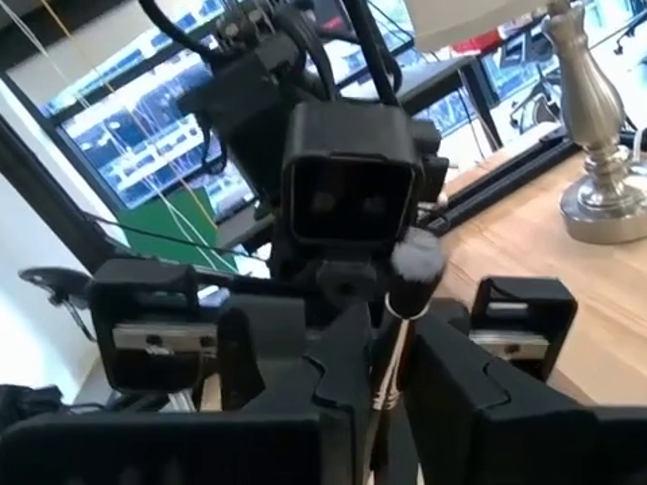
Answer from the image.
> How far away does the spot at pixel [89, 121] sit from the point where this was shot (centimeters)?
328.0cm
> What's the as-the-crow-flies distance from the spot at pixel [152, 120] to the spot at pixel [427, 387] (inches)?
140.6in
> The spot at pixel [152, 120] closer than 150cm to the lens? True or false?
false
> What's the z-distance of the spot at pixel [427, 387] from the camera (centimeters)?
7.9cm
